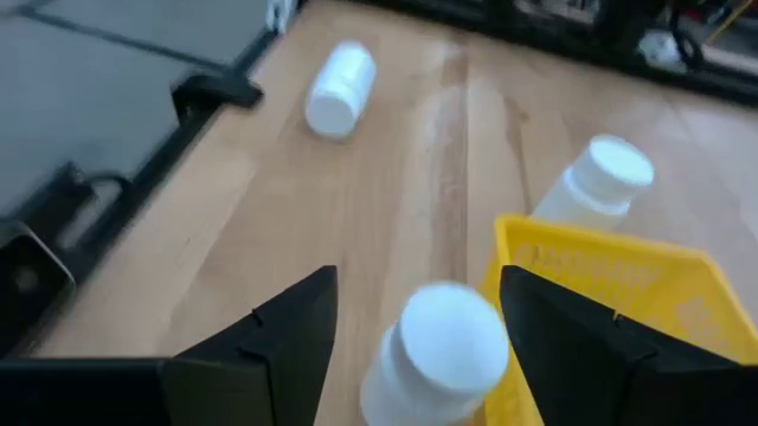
**Question:** Would a small pan to the right move the yellow basket at (656, 279) closer to the edge of the picture?
**Answer:** no

**Question:** If the bottle at (588, 200) slid sideways at a constant speed, which way, left or right, would get it out of the photo later?
**Answer:** left

